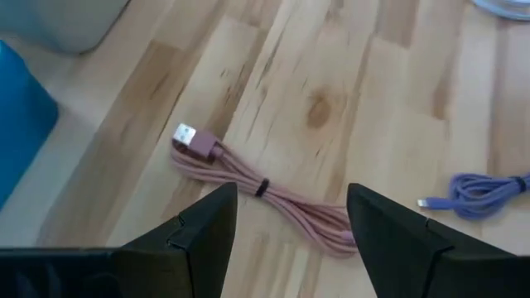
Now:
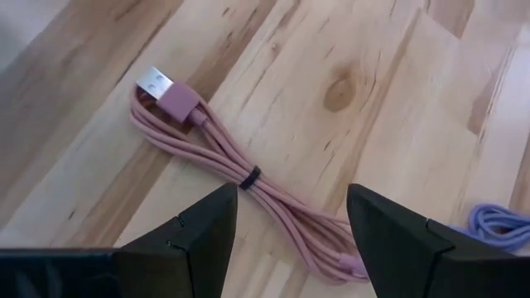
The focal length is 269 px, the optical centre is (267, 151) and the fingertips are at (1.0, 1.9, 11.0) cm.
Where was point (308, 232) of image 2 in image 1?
[315, 220]
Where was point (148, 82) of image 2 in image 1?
[180, 134]
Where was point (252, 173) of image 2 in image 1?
[262, 183]
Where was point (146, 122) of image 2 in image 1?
[183, 161]
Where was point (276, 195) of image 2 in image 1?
[284, 196]
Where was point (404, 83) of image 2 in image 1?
[370, 94]
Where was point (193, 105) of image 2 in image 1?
[212, 144]
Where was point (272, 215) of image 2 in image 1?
[284, 212]
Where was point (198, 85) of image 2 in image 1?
[213, 129]
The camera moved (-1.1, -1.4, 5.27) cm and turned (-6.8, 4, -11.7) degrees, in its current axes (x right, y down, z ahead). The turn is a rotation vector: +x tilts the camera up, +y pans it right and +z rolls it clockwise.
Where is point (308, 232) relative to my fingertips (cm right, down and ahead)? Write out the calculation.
Same point in image 1: (315, 220)
Lens distortion: small
With the camera's turn undone = (315, 220) rotated by (6.8, -4, 11.7) degrees = (284, 193)
Shift in y = 193 - 232 = -39 px
Pixels from centre = 193 - 151 = 42 px
Depth = (focal length * move down - pixels from centre * move ahead) / shift = (269 * (-1.4) - 42 * 5.27) / (-39) = (-376.6 - 221.34) / (-39) = -597.94 / (-39) = 15.3 cm
Right of the camera = (x - centre x) * depth / focal length = (308 - 267) * 15.3 / 269 = 2.3 cm
Down from the camera = (y - centre y) * depth / focal length = (232 - 151) * 15.3 / 269 = 4.6 cm
Offset = (right, down, depth) - fingertips = (2.3, 4.6, 15.3) - (1.0, 1.9, 11.0) = (1.3, 2.7, 4.3) cm
Between the fingers? no
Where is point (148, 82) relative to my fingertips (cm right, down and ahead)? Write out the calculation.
Same point in image 1: (180, 134)
Lens distortion: small
With the camera's turn undone = (180, 134) rotated by (6.8, -4, 11.7) degrees = (166, 81)
Shift in x = 166 - 148 = 18 px
Pixels from centre = 166 - 267 = -101 px
Depth = (focal length * move right - pixels from centre * move ahead) / shift = (269 * (-1.1) - (-101) * 5.27) / 18 = (-295.9 - (-532.27)) / 18 = 236.37 / 18 = 13.1 cm
Right of the camera = (x - centre x) * depth / focal length = (148 - 267) * 13.1 / 269 = -5.8 cm
Down from the camera = (y - centre y) * depth / focal length = (82 - 151) * 13.1 / 269 = -3.4 cm
Offset = (right, down, depth) - fingertips = (-5.8, -3.4, 13.1) - (1.0, 1.9, 11.0) = (-6.8, -5.3, 2.1) cm
Between the fingers? no
